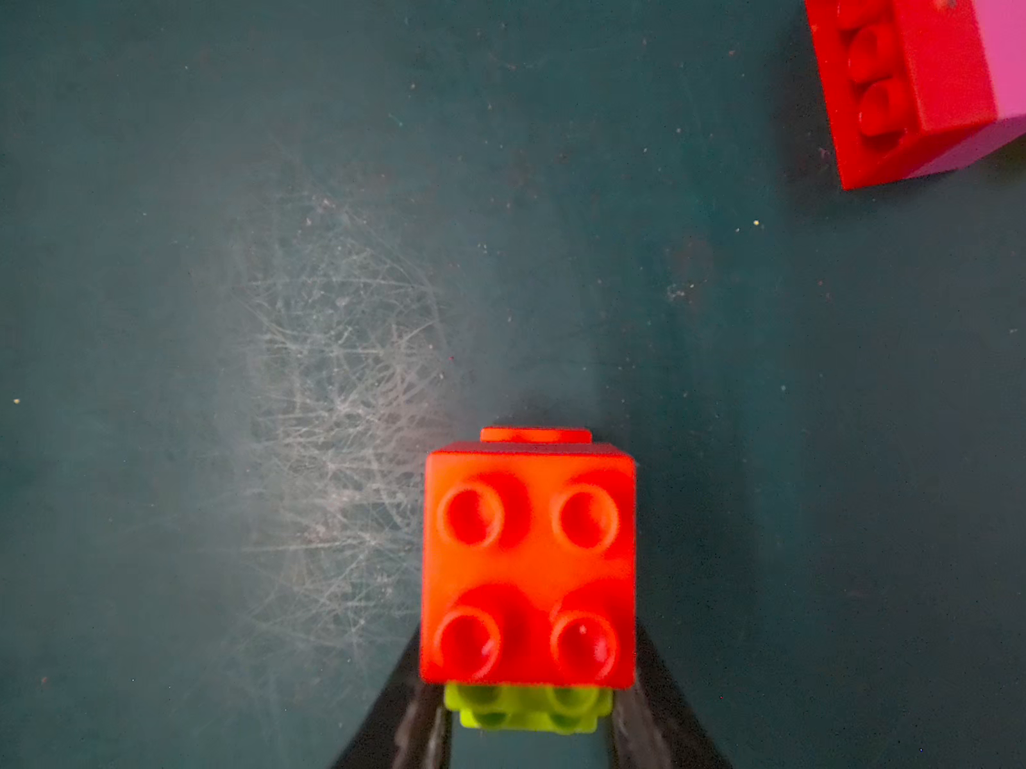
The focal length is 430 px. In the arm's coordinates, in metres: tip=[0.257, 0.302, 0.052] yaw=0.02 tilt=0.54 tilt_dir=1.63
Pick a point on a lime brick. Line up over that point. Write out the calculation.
Lime brick: at (529, 712)
Going straight down, the gripper lands at: (520, 556)
Gap right in the picture ≈ 0.003 m
Gap up in the picture ≈ -0.008 m
Picture right, in the arm's axes = (cos(yaw), sin(yaw)) = (cos(0.02), sin(0.02)) = (1.000, 0.020)
Picture up, in the arm's axes = (-sin(yaw), cos(yaw)) = (-0.020, 1.000)
Move = gap right × picture right + gap up × picture up = 0.003 × (1.000, 0.020) + (-0.008) × (-0.020, 1.000) = (0.003, -0.008) m
Goal = tip + move = (0.257, 0.302) + (0.003, -0.008) = (0.260, 0.294) m
Distance to move = √(0.003² + (-0.008)²) = 0.009 m
Already lined up (within 0.02 m)? 0.009 < 0.02, so yes
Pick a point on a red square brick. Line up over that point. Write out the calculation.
Red square brick: at (529, 566)
Going straight down, the gripper lands at: (520, 556)
Gap right in the picture ≈ 0.002 m
Gap up in the picture ≈ 0.020 m, after correcting for the viewing angle (in raw pixels, the point is below the landing spot)
Picture right, in the arm's axes = (cos(yaw), sin(yaw)) = (cos(0.02), sin(0.02)) = (1.000, 0.020)
Picture up, in the arm's axes = (-sin(yaw), cos(yaw)) = (-0.020, 1.000)
Move = gap right × picture right + gap up × picture up = 0.002 × (1.000, 0.020) + 0.020 × (-0.020, 1.000) = (0.002, 0.020) m
Goal = tip + move = (0.257, 0.302) + (0.002, 0.020) = (0.259, 0.322) m
Distance to move = √(0.002² + 0.020²) = 0.02010 m
Already lined up (within 0.02 m)? 0.02010 ≥ 0.02, so no
